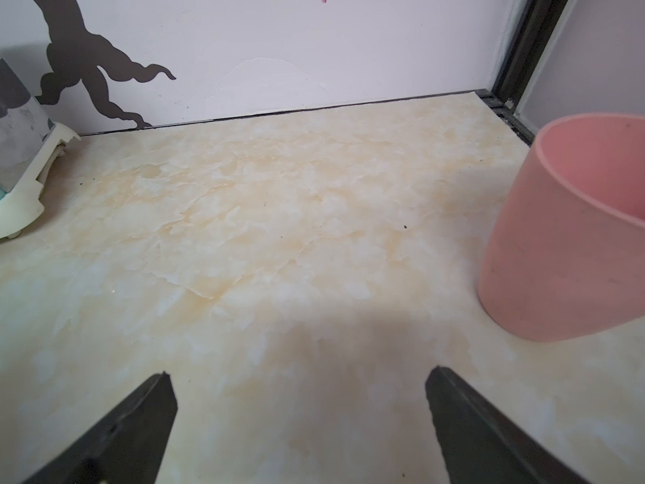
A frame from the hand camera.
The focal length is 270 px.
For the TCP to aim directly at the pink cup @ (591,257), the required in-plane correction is 5 in to the right and 1 in up.
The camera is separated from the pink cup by 4 in.
